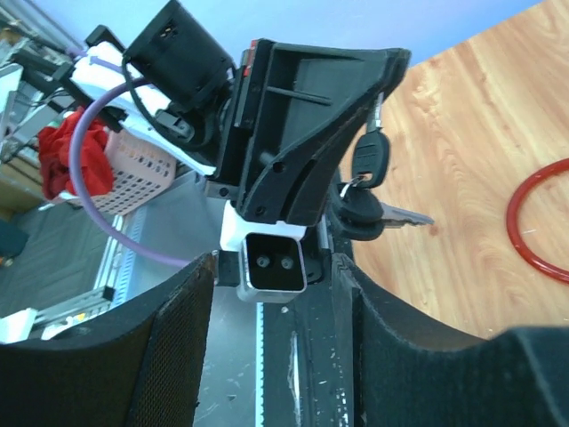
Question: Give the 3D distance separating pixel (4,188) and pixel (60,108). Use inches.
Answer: 145.5 inches.

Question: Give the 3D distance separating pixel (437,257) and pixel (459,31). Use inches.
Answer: 17.3 inches.

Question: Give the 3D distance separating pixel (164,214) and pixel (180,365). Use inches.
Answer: 32.5 inches.

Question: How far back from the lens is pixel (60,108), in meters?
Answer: 0.754 meters.

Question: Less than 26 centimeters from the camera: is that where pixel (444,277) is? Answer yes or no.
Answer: No.

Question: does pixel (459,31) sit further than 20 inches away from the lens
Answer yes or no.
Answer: Yes.

